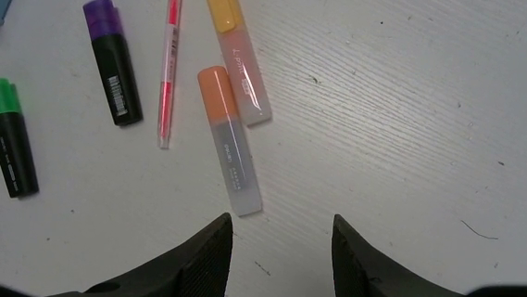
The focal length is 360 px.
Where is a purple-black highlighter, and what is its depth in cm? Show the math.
Location: (107, 41)
Endpoints: (98, 65), (128, 57)
Size in pixels = √((128 − 98)² + (65 − 57)²) = 31 px
Physical size ≈ 2.6 cm
Depth = focal length × physical size / size in pixels = 360 × 2.6 / 31 = 30.2 cm
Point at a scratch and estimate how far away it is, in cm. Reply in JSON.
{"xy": [470, 227], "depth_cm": 26.4}
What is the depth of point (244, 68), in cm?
28.1
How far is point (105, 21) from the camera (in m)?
0.30
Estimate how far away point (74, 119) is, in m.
0.32
